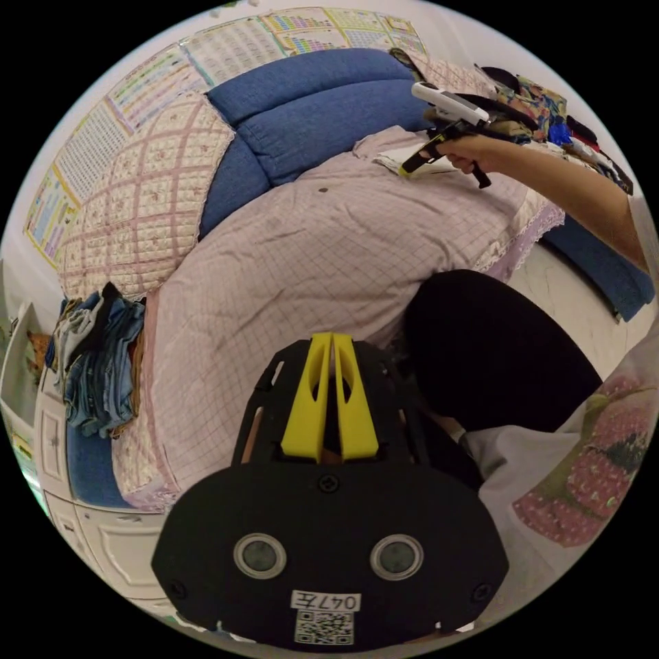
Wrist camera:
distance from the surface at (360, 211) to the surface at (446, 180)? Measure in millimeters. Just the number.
368
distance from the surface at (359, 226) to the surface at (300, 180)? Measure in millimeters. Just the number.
652
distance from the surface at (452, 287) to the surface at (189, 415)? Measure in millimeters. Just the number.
651
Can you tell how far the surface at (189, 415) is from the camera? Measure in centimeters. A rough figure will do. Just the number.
39
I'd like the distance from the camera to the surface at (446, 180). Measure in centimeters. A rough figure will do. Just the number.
47
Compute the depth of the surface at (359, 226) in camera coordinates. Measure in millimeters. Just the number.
450
